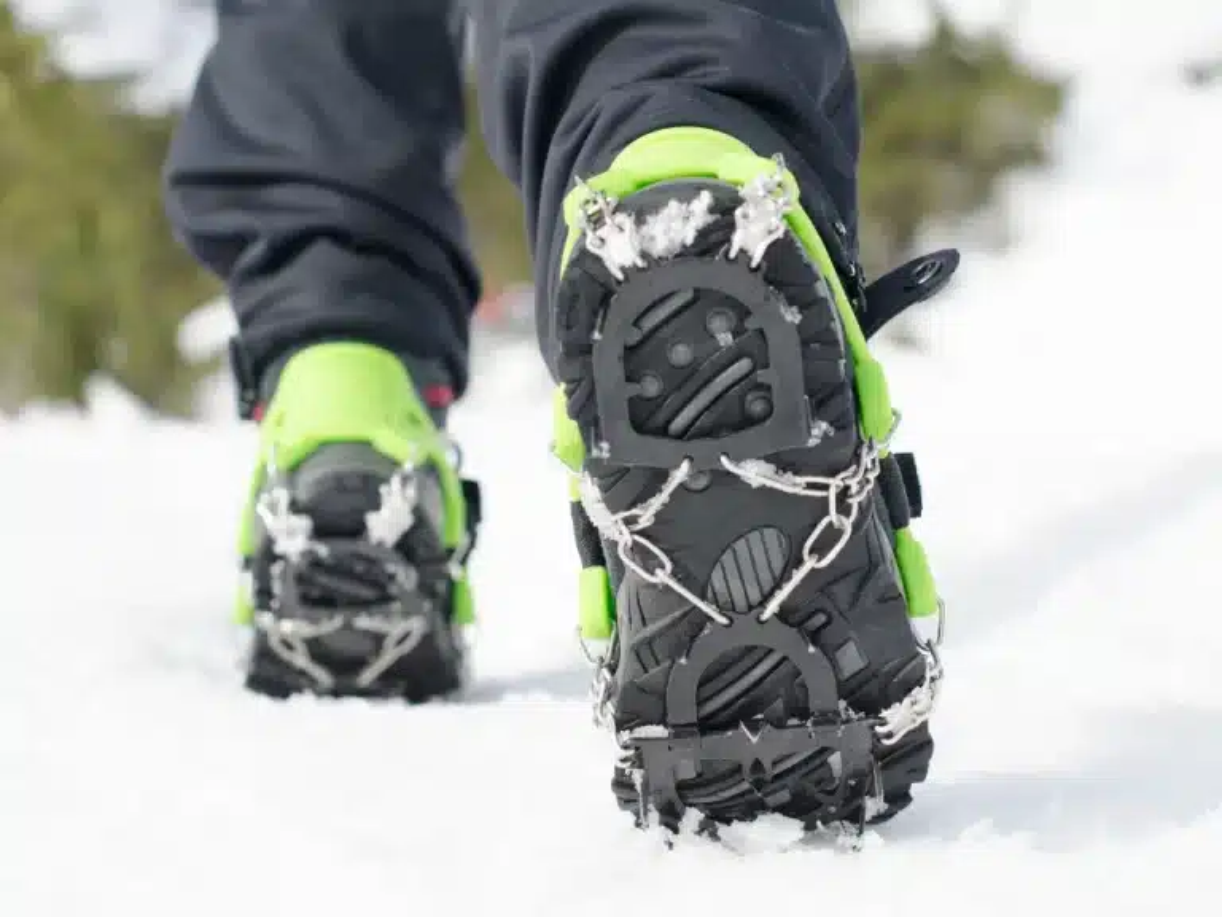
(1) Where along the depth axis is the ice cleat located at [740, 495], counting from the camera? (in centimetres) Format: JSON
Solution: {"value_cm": 81.6}
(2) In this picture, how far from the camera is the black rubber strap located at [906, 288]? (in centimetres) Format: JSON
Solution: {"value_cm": 88.2}
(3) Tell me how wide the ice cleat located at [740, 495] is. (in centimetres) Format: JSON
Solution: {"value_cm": 11.7}
